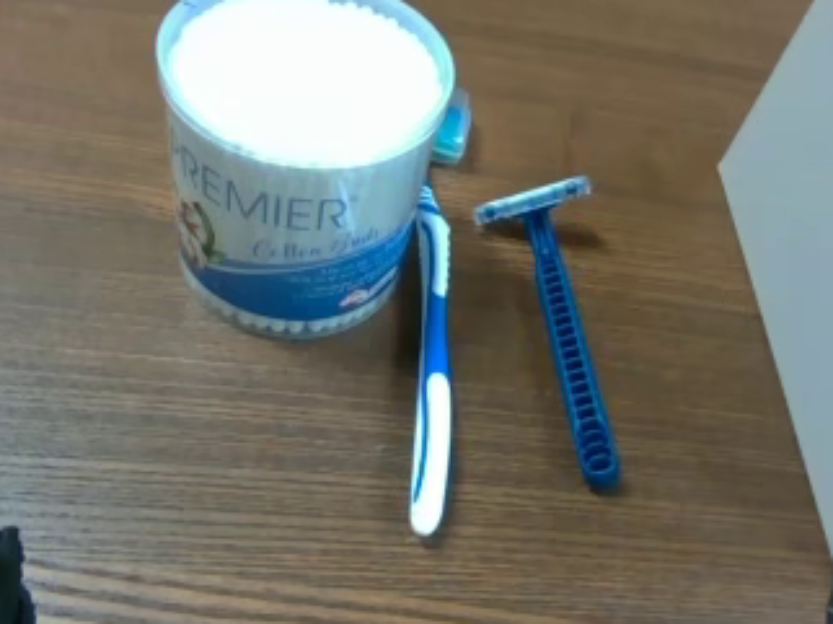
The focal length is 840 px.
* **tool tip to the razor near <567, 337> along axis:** 6.5 in
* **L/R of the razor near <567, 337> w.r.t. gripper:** right
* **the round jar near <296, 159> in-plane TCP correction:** left 1.3 in; up 0.3 in
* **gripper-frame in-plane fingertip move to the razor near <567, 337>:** right 1.7 in; down 2.6 in
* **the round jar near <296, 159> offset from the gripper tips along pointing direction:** 5.0 in
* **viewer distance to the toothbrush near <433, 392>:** 9.6 in
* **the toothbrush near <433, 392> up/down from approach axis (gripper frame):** down 2.6 in
